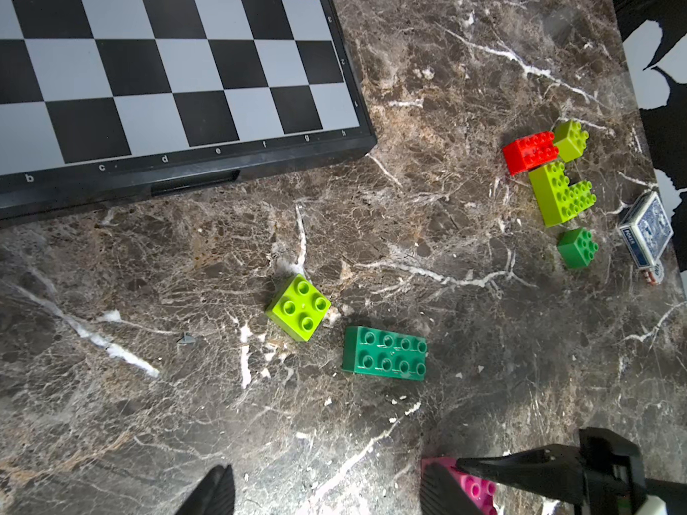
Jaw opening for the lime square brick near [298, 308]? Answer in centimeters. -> Roughly 3 cm.
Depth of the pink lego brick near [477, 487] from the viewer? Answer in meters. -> Roughly 0.24 m.
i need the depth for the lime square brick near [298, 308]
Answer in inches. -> Roughly 9 in.
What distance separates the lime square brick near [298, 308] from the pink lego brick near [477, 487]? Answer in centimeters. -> Roughly 18 cm.
